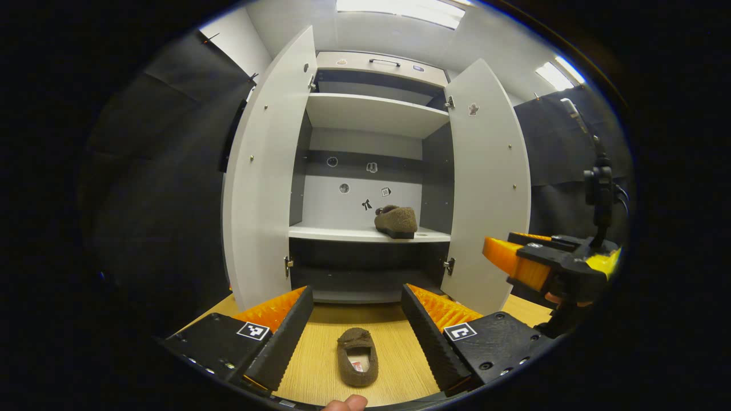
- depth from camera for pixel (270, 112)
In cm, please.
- approximately 24.4 cm
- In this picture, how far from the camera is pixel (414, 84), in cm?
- approximately 53.4 cm
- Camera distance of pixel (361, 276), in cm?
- approximately 62.5 cm
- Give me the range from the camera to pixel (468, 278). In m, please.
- approximately 0.392 m
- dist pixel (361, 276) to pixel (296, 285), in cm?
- approximately 24.1 cm
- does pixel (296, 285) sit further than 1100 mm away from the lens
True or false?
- false
